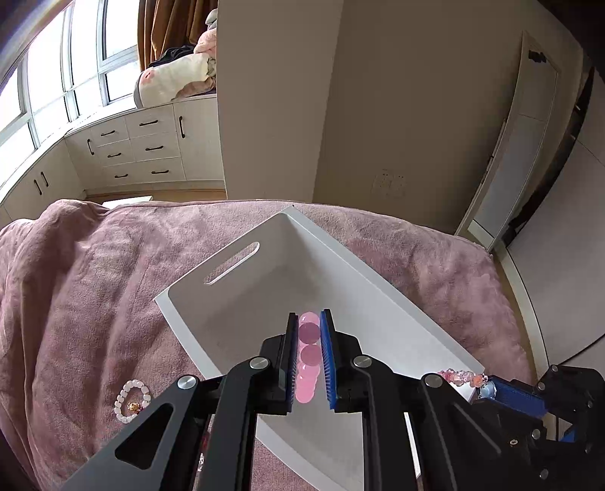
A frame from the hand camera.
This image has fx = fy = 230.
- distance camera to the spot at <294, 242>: 11.1 inches.
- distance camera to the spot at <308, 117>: 27.0 inches.
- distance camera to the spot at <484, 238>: 46.0 inches.
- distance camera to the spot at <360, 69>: 22.4 inches.
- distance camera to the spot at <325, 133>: 31.1 inches.
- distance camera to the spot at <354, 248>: 14.2 inches.
